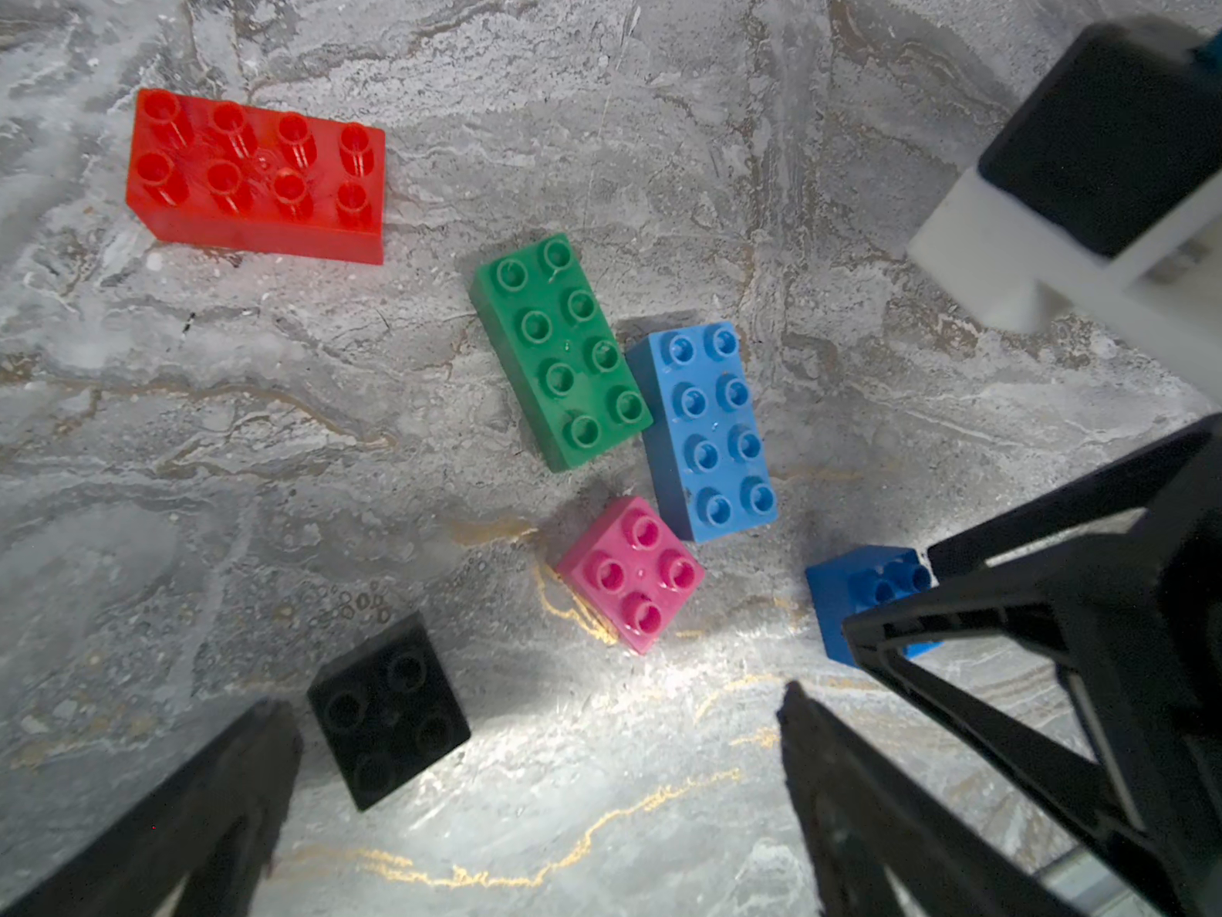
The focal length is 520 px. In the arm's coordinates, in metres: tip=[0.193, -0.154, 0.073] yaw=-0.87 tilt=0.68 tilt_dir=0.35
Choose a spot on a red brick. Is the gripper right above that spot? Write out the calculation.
Red brick: pixel (258, 176)
Spot straight below the gripper: (484, 653)
Gap right in the picture ≈ -0.068 m
Gap up in the picture ≈ 0.126 m
Picture right, in the arm's axes = (cos(yaw), sin(yaw)) = (cos(-0.87), sin(-0.87)) = (0.645, -0.764)
Picture up, in the arm's axes = (-sin(yaw), cos(yaw)) = (0.764, 0.645)
Move = gap right × picture right + gap up × picture up = -0.068 × (0.645, -0.764) + 0.126 × (0.764, 0.645) = (0.052, 0.133) m
Target = tip + move = (0.193, -0.154) + (0.052, 0.133) = (0.245, -0.021) m
Distance to move = √(0.052² + 0.133²) = 0.143 m
Lined up (within 0.02 m)? 0.143 ≥ 0.02, so no
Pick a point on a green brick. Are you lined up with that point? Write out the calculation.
Green brick: pixel (559, 353)
Spot straight below the gripper: (484, 653)
Gap right in the picture ≈ 0.018 m
Gap up in the picture ≈ 0.084 m
Picture right, in the arm's axes = (cos(yaw), sin(yaw)) = (cos(-0.87), sin(-0.87)) = (0.645, -0.764)
Picture up, in the arm's axes = (-sin(yaw), cos(yaw)) = (0.764, 0.645)
Move = gap right × picture right + gap up × picture up = 0.018 × (0.645, -0.764) + 0.084 × (0.764, 0.645) = (0.076, 0.040) m
Target = tip + move = (0.193, -0.154) + (0.076, 0.040) = (0.269, -0.114) m
Distance to move = √(0.076² + 0.040²) = 0.086 m
Lined up (within 0.02 m)? 0.086 ≥ 0.02, so no
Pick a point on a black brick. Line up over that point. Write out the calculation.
Black brick: pixel (387, 715)
Spot straight below the gripper: (484, 653)
Gap right in the picture ≈ -0.028 m
Gap up in the picture ≈ -0.008 m
Picture right, in the arm's axes = (cos(yaw), sin(yaw)) = (cos(-0.87), sin(-0.87)) = (0.645, -0.764)
Picture up, in the arm's axes = (-sin(yaw), cos(yaw)) = (0.764, 0.645)
Move = gap right × picture right + gap up × picture up = -0.028 × (0.645, -0.764) + (-0.008) × (0.764, 0.645) = (-0.024, 0.016) m
Target = tip + move = (0.193, -0.154) + (-0.024, 0.016) = (0.169, -0.138) m
Distance to move = √((-0.024)² + 0.016²) = 0.029 m
Lined up before moving (within 0.02 m)? 0.029 ≥ 0.02, so no
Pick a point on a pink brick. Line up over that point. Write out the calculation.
Pink brick: pixel (632, 573)
Spot straight below the gripper: (484, 653)
Gap right in the picture ≈ 0.040 m
Gap up in the picture ≈ 0.023 m
Picture right, in the arm's axes = (cos(yaw), sin(yaw)) = (cos(-0.87), sin(-0.87)) = (0.645, -0.764)
Picture up, in the arm's axes = (-sin(yaw), cos(yaw)) = (0.764, 0.645)
Move = gap right × picture right + gap up × picture up = 0.040 × (0.645, -0.764) + 0.023 × (0.764, 0.645) = (0.043, -0.016) m
Target = tip + move = (0.193, -0.154) + (0.043, -0.016) = (0.236, -0.170) m
Distance to move = √(0.043² + (-0.016)²) = 0.046 m
Lined up before moving (within 0.02 m)? 0.046 ≥ 0.02, so no
